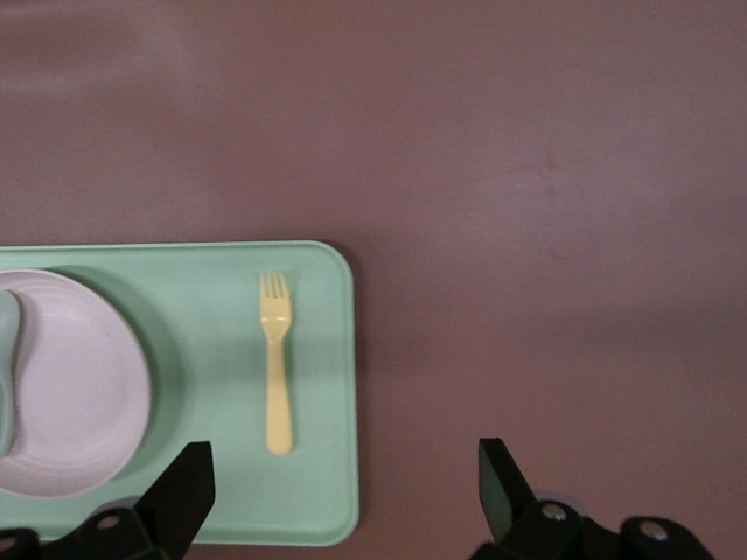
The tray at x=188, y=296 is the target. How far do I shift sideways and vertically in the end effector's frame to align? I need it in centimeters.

Left 14.5 cm, then up 2.2 cm.

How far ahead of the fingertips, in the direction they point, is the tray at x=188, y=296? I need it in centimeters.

About 22.0 cm.

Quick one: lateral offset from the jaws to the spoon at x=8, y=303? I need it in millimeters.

Left 293 mm.

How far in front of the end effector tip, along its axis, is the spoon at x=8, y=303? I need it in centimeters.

About 21.4 cm.

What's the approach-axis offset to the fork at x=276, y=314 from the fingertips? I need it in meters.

About 0.213 m.

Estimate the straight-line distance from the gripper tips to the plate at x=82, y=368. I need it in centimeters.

About 33.3 cm.

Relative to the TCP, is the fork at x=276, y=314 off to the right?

No.

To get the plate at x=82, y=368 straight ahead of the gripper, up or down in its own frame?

Down.

